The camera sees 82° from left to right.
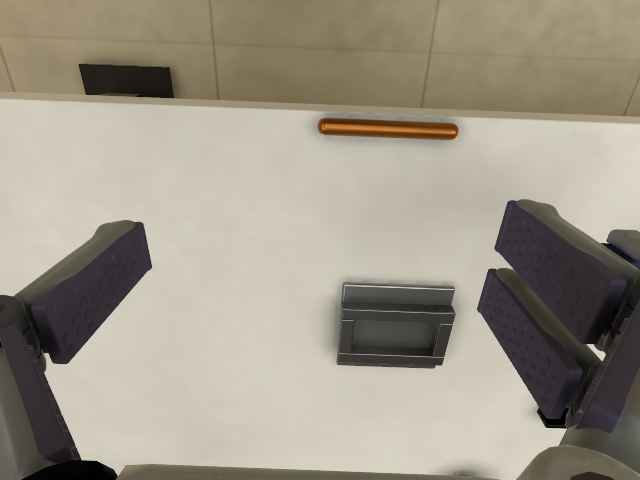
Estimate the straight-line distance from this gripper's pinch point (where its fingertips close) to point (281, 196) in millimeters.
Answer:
315

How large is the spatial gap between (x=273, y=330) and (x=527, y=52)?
3.382ft

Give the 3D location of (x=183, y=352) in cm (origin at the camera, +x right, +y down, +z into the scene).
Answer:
(-20.6, 17.0, 55.7)

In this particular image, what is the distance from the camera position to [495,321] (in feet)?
0.409

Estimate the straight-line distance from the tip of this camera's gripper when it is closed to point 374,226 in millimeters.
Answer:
331

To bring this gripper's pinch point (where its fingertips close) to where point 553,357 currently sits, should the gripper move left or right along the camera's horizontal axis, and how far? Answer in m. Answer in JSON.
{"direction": "right", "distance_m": 0.061}

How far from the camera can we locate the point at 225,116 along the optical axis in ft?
1.296

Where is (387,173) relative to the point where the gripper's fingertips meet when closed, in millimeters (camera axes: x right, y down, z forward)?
(77, -80, 291)

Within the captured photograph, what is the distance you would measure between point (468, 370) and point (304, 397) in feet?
0.858

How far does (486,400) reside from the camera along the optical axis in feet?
1.959

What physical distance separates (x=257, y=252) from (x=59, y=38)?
1.016 meters

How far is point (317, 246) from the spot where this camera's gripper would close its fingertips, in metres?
0.338

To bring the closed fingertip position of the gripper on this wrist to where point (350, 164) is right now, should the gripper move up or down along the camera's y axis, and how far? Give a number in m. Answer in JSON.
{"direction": "up", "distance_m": 0.089}

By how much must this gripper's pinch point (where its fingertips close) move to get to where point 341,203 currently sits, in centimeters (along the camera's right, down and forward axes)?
(2.6, -4.7, 31.0)

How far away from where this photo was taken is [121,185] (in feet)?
1.422

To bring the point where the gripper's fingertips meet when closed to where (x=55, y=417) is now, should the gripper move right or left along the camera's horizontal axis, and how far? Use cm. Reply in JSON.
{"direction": "left", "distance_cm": 4.3}

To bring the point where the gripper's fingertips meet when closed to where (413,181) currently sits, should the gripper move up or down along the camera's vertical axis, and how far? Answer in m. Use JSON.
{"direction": "up", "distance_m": 0.071}

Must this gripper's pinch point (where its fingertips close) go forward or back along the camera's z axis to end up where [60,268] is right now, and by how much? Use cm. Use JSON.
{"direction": "back", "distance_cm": 3.3}

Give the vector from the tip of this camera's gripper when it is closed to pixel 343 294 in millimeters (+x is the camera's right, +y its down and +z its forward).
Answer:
(32, 69, 363)

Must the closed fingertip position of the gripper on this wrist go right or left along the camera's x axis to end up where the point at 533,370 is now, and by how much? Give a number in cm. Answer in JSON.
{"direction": "right", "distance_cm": 6.0}
